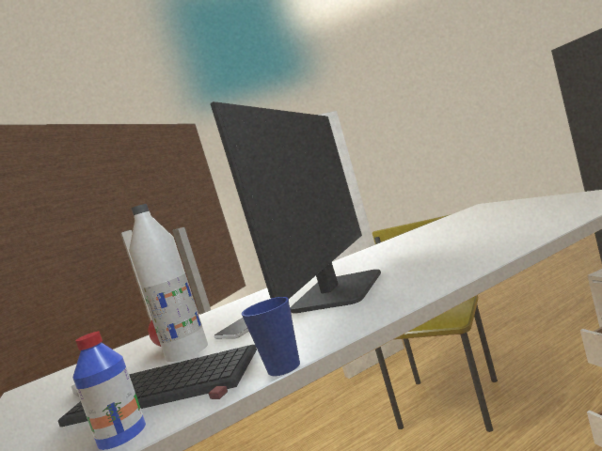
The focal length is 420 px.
[request] Please tell me the depth of the spot at pixel (338,189) as seen from the camera.
(a) 113.1 cm
(b) 70.7 cm
[reply] a
[request] Please tell me the depth of the bottle at pixel (106,393) as seen from the camera.
(a) 115.3 cm
(b) 54.8 cm
(c) 26.1 cm
[reply] b
[request] Please tell me the depth of the monitor at pixel (293,202) as seen from the camera.
(a) 18.5 cm
(b) 30.9 cm
(c) 51.6 cm
(d) 86.3 cm
[reply] d
[request] Please tell me the depth of the spot at pixel (496,419) as seen from the camera.
(a) 386.8 cm
(b) 179.7 cm
[reply] b
